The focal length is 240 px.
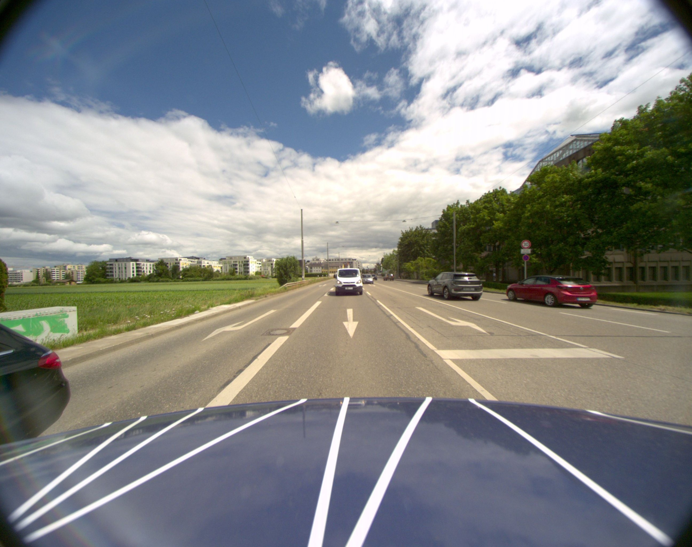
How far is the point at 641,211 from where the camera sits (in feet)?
47.2

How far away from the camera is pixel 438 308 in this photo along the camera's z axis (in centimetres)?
1109

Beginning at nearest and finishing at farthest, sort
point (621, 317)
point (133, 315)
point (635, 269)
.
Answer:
point (621, 317), point (133, 315), point (635, 269)

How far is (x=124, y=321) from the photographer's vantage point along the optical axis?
1395 centimetres

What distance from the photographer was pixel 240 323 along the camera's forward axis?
851cm

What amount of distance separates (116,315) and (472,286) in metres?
19.7

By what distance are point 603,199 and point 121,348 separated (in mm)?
33936

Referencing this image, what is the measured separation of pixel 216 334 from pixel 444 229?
35.3 m

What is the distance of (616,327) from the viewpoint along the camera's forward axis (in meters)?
7.20

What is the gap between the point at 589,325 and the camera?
748 centimetres

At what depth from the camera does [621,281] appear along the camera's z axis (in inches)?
1120

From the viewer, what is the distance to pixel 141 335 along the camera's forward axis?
21.1 feet

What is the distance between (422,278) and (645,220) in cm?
3434

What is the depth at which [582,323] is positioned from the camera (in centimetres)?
783

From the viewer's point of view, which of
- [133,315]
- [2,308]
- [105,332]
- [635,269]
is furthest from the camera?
[635,269]

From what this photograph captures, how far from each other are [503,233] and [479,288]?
2006 cm

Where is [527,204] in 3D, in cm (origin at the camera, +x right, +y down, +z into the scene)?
(1793, -708, 2416)

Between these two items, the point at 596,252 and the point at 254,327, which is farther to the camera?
the point at 596,252

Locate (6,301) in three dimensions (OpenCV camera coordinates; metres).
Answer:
(-22.95, 1.71, 16.36)

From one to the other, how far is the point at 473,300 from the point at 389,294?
781 centimetres

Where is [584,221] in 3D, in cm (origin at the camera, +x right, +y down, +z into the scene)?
(1776, -413, 1823)

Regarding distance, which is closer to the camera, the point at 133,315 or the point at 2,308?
the point at 133,315

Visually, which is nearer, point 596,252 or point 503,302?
point 503,302
